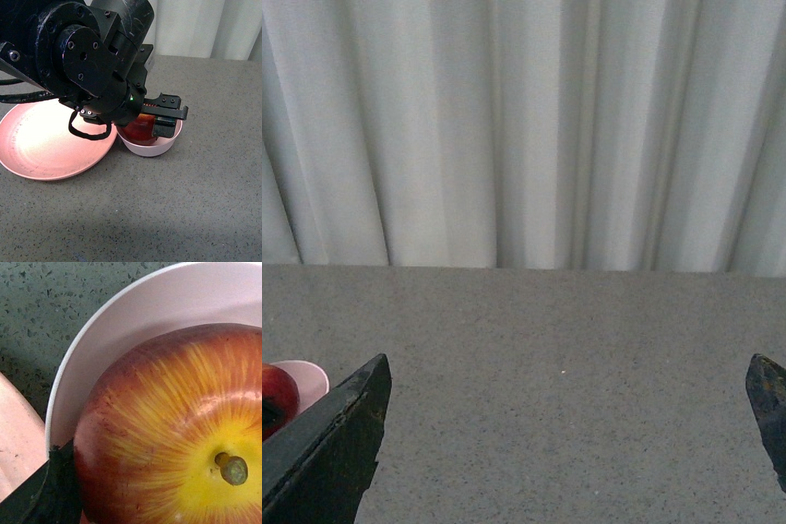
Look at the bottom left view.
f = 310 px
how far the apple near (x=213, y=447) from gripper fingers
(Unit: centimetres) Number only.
3.1

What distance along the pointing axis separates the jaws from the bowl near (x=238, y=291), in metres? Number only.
0.036

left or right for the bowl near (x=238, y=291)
right

